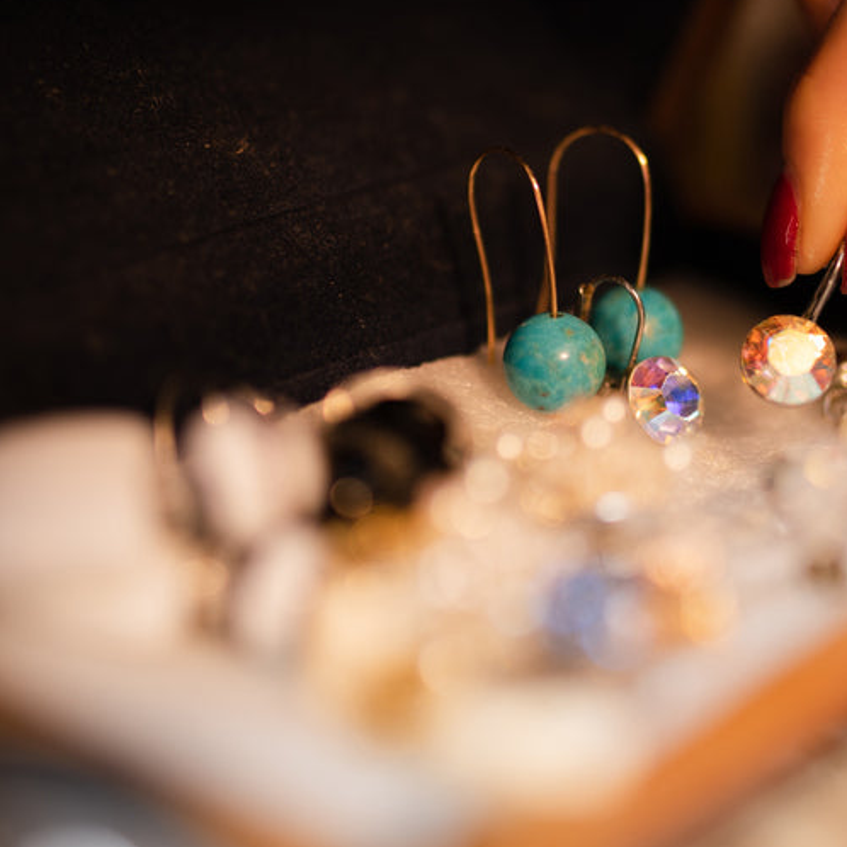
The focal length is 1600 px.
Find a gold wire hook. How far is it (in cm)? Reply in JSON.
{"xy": [485, 254], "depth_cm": 20.3}
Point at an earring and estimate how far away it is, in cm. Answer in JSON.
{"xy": [540, 339], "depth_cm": 18.1}
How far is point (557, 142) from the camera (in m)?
0.223
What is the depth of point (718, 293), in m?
0.229
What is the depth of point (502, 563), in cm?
12.7
